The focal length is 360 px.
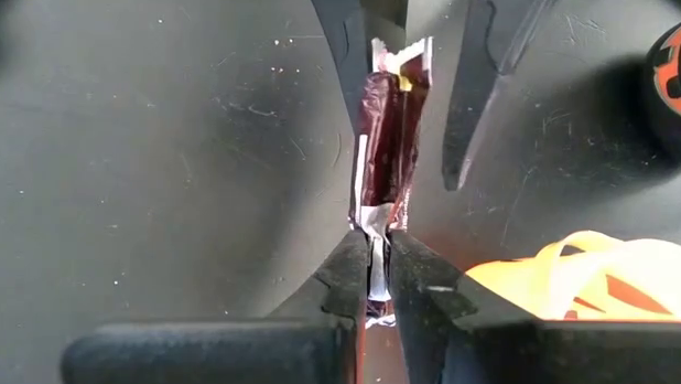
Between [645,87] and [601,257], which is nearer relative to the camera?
[601,257]

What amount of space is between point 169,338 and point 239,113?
8.81 inches

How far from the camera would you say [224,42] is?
24.5 cm

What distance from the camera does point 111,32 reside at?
0.225 metres

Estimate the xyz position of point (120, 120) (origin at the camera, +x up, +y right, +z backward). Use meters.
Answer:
(0.044, -0.136, -0.220)

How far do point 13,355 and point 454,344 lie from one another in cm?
24.2

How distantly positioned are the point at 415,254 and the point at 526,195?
0.253m

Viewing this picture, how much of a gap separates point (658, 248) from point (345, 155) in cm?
18.5

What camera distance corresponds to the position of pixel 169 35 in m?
0.235

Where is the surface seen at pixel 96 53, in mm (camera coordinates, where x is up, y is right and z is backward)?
(86, -152, -221)

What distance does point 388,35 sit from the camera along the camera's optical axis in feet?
0.352

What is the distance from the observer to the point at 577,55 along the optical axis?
0.336 metres

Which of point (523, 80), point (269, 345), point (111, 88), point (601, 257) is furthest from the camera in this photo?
point (523, 80)

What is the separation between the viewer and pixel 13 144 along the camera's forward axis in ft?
0.666

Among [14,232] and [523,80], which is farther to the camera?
[523,80]

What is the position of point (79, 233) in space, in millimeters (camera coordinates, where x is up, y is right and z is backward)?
(-24, -152, -207)

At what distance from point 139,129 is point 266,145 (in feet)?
0.257

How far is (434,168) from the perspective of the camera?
0.278 m

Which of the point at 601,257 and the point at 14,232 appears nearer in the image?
the point at 601,257

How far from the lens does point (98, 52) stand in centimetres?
22.2

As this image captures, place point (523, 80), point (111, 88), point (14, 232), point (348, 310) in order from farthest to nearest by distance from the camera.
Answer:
point (523, 80), point (111, 88), point (14, 232), point (348, 310)

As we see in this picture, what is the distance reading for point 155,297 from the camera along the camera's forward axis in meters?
0.213

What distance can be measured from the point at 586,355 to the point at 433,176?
248 mm
